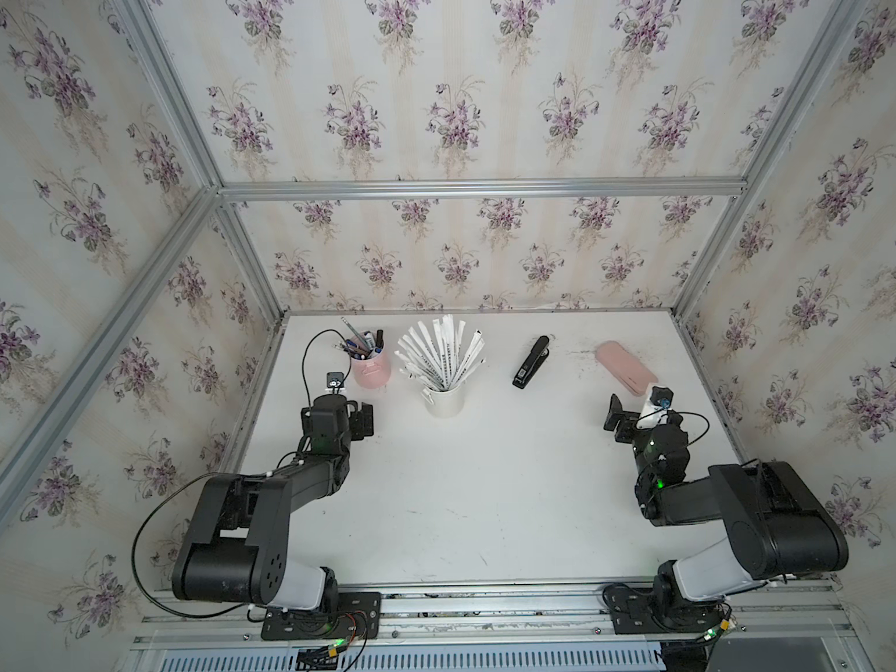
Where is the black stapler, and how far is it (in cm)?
(521, 379), 105.6 cm
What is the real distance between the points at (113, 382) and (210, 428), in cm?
28.9
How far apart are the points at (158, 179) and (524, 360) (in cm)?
85.6
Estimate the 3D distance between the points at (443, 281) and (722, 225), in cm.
72.0
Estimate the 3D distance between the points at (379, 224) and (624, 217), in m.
0.614
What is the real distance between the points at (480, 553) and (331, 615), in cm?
28.5
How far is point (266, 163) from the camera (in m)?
0.934
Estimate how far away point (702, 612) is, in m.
0.689
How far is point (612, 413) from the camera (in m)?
0.838
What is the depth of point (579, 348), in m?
1.154
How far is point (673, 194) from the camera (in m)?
1.020
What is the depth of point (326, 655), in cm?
71.1
